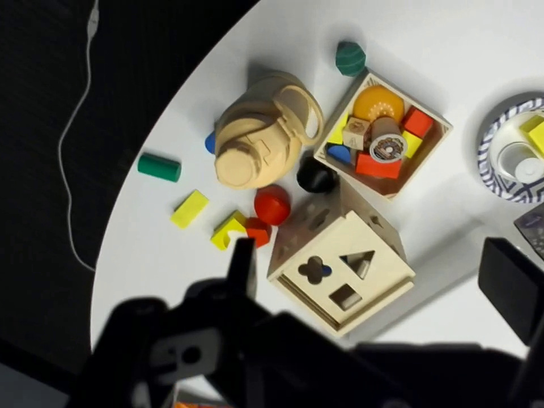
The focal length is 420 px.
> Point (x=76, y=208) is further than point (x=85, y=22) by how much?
12.0 inches
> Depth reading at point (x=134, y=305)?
4.2 inches
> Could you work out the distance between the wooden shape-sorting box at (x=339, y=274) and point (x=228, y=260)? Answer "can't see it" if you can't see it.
9.3 inches
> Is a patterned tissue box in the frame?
No
